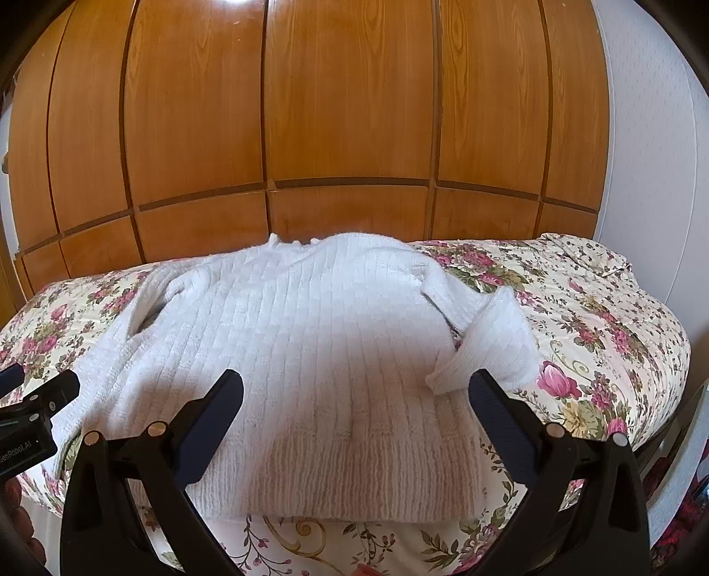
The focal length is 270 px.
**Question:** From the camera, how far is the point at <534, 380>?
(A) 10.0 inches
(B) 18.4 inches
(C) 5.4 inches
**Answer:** A

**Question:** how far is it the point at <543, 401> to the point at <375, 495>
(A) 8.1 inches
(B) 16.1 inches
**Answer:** A

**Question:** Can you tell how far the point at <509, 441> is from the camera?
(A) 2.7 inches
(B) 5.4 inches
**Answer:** A

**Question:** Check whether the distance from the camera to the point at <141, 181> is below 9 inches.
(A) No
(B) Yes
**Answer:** A

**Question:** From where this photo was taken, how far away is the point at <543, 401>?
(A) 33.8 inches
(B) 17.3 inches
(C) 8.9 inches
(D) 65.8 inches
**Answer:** C

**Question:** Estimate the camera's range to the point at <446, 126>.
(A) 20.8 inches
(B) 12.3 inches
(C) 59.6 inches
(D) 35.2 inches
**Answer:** A

